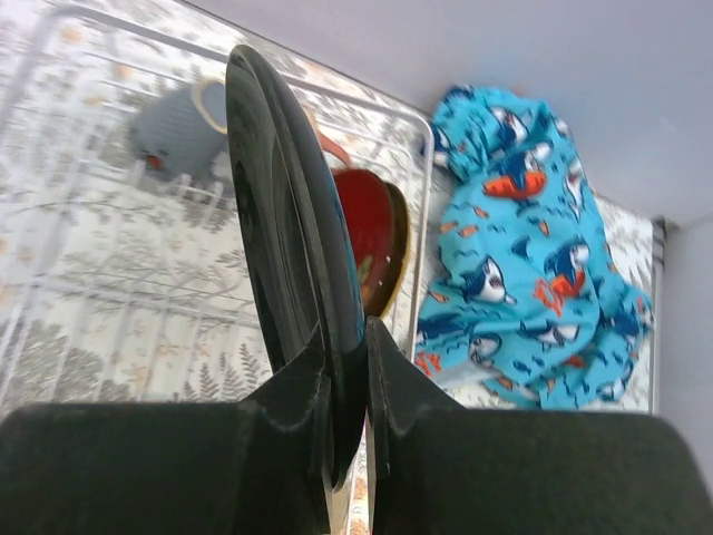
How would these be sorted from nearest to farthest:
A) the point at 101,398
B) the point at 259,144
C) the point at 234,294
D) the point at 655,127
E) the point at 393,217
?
the point at 259,144 → the point at 393,217 → the point at 101,398 → the point at 234,294 → the point at 655,127

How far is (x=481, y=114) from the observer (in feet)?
1.56

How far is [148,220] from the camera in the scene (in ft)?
1.32

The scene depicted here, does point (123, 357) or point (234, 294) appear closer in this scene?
point (123, 357)

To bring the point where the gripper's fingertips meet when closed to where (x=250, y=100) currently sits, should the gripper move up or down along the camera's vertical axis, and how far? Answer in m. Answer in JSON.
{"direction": "up", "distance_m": 0.077}

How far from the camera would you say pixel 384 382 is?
3.57 inches

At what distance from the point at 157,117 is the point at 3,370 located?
0.23 metres

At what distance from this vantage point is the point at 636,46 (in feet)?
1.35

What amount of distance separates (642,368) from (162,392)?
1.786 feet

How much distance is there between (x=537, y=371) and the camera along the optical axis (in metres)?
0.42

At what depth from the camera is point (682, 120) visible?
474mm

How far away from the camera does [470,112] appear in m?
0.47

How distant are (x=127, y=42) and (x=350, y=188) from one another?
293 mm

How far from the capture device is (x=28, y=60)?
40.9cm

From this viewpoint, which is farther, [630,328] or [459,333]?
[630,328]

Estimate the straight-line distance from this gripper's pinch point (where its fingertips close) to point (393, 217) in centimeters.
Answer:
17.5

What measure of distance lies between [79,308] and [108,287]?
28 mm

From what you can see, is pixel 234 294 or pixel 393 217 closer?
pixel 393 217

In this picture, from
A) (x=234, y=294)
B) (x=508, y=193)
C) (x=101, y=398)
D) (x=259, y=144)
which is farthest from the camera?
(x=508, y=193)

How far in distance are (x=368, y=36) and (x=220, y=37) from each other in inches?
6.46

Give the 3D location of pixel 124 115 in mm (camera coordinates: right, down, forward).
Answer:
(-227, -153, 423)

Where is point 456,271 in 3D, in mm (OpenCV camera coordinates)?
(99, -1, 436)

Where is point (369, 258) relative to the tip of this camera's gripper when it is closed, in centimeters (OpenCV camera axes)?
(1.1, -3.0, 18.5)

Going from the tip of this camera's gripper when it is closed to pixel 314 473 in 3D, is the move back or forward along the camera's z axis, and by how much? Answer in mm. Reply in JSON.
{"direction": "back", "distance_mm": 95}

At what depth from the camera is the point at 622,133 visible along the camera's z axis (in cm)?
50.8

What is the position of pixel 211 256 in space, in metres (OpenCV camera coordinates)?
(-0.137, -0.015, 0.412)

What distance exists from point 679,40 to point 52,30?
23.43 inches
